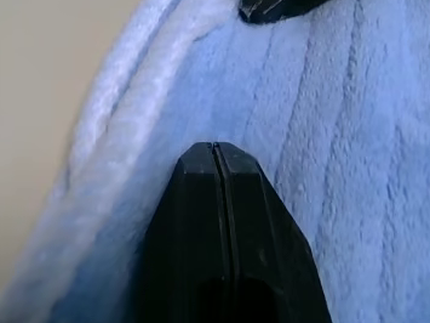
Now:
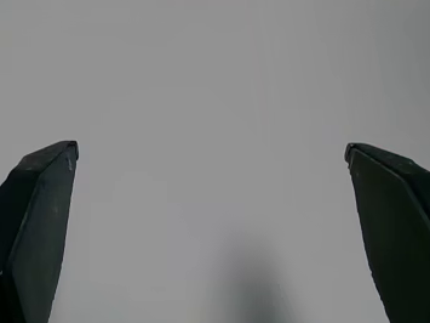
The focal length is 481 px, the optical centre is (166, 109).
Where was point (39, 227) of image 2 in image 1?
on the gripper
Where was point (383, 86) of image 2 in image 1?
out of view
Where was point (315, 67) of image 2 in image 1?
out of view
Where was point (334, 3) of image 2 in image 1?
out of view
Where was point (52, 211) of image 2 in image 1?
on the gripper
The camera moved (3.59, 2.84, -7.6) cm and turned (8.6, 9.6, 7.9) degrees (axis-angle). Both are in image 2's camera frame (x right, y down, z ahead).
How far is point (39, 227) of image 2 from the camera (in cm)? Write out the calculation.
Match in image 1: it moves with the camera, so can't triangulate
Estimated depth ~ 8.9 cm
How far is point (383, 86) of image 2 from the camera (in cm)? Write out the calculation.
Match in image 1: out of view, so can't triangulate
Estimated depth ~ 25.7 cm
